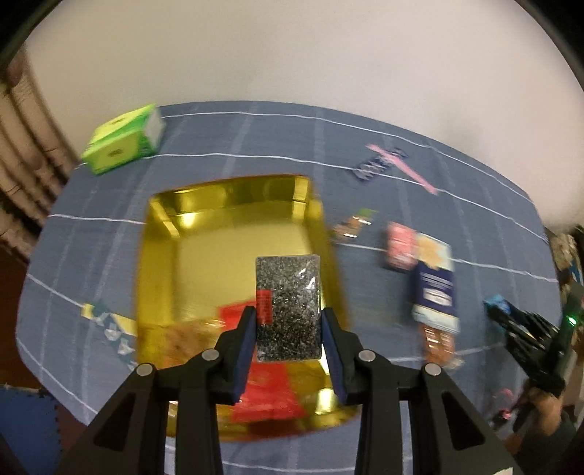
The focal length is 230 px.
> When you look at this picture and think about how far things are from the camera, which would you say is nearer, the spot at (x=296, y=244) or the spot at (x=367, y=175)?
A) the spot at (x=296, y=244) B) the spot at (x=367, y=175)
A
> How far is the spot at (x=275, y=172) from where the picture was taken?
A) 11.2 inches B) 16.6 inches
A
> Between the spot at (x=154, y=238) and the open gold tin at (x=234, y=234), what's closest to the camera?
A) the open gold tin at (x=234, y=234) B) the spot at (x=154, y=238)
B
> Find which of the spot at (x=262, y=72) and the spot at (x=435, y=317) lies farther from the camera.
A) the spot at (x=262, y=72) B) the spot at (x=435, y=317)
A
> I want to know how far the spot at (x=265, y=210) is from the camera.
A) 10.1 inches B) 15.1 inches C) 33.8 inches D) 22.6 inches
A
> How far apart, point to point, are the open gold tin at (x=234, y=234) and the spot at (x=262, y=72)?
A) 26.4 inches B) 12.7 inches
B
